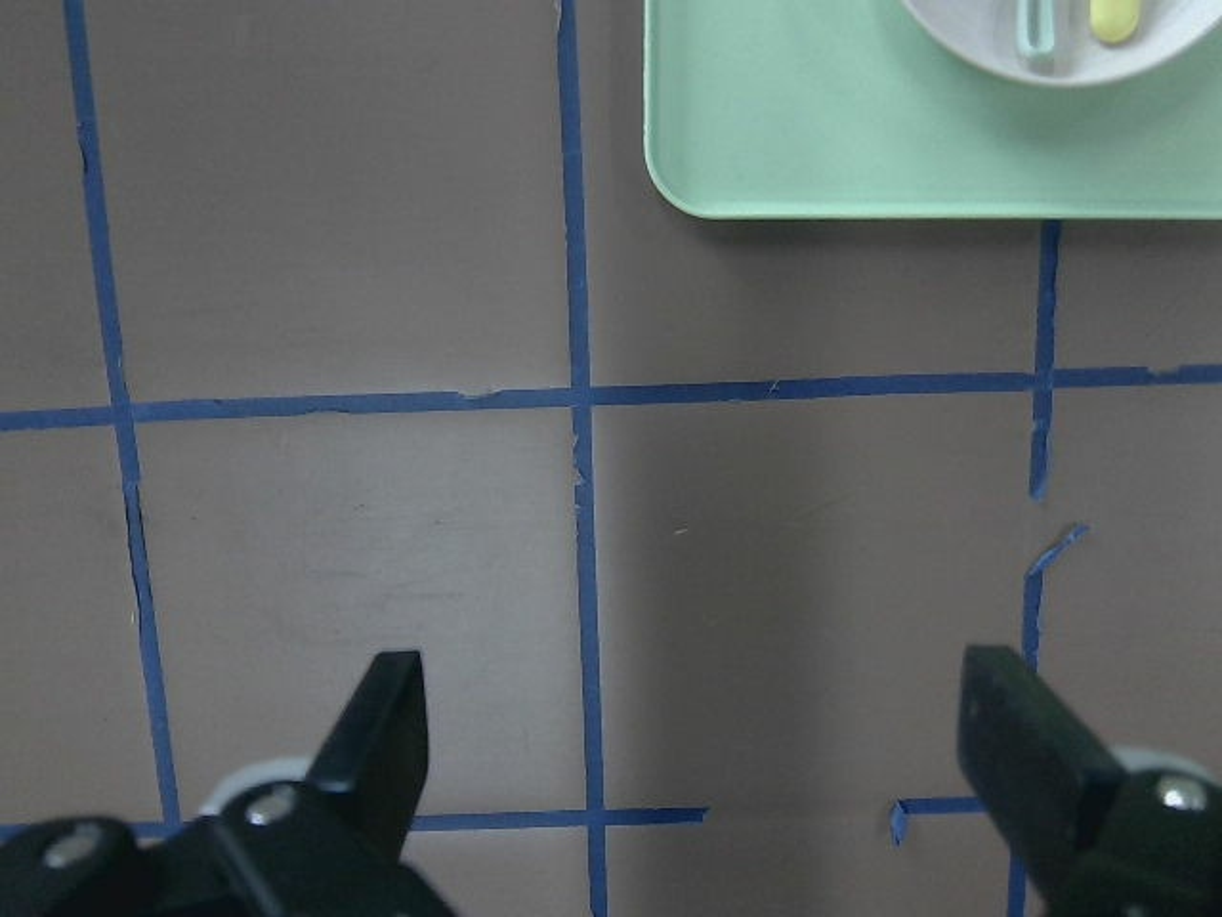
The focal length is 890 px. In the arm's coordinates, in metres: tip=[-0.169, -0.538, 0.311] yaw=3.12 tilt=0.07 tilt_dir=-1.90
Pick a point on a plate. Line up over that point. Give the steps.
Plate: at (978, 29)
Going straight down, the gripper lands at: (649, 448)
Gap right in the picture ≈ 0.162 m
Gap up in the picture ≈ 0.203 m
Picture right, in the arm's axes = (cos(yaw), sin(yaw)) = (cos(3.12), sin(3.12)) = (-1.000, 0.022)
Picture up, in the arm's axes = (-sin(yaw), cos(yaw)) = (-0.022, -1.000)
Move = gap right × picture right + gap up × picture up = 0.162 × (-1.000, 0.022) + 0.203 × (-0.022, -1.000) = (-0.166, -0.199) m
New position = tip + move = (-0.169, -0.538) + (-0.166, -0.199) = (-0.335, -0.737) m
Distance to move = √((-0.166)² + (-0.199)²) = 0.259 m
Lined up before moving (within 0.02 m)? 0.259 ≥ 0.02, so no
